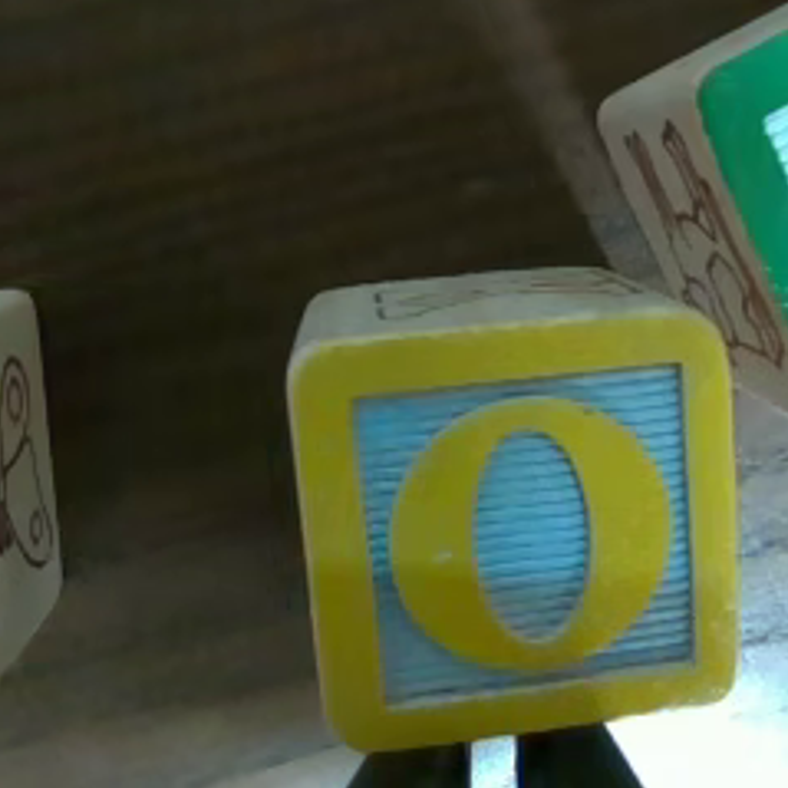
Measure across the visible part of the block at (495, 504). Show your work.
Real span ~ 3.0 cm
Opposite edges: (305, 526), (735, 477)
Span in the image = sqrt((735 - 305)**2 + (526 - 477)**2) = 433 px
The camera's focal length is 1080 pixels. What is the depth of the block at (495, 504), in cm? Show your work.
Depth = focal length * real span / span in the image = 1080 * 3.0 / 433 = 7.5 cm
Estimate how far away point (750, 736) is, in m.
0.11
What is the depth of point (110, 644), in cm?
10.2
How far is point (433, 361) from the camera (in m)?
0.07
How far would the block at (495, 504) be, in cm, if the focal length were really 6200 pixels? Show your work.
Depth = focal length * real span / span in the image = 6200 * 3.0 / 433 = 43.0 cm
